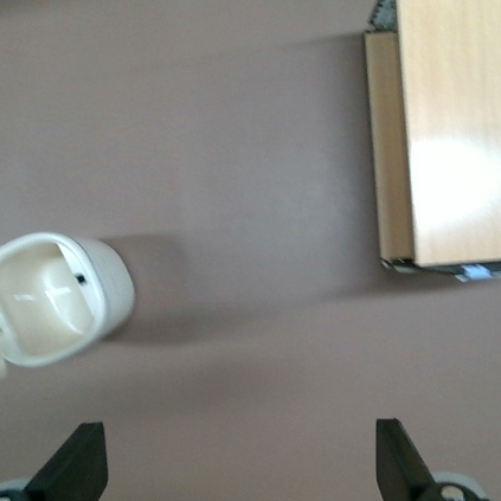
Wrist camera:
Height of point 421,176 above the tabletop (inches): 6.3
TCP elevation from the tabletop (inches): 17.9
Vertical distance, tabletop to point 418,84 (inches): 6.3
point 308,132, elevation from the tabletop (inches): 0.0
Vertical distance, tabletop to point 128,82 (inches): 0.0
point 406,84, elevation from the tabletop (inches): 6.3
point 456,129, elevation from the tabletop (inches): 6.3
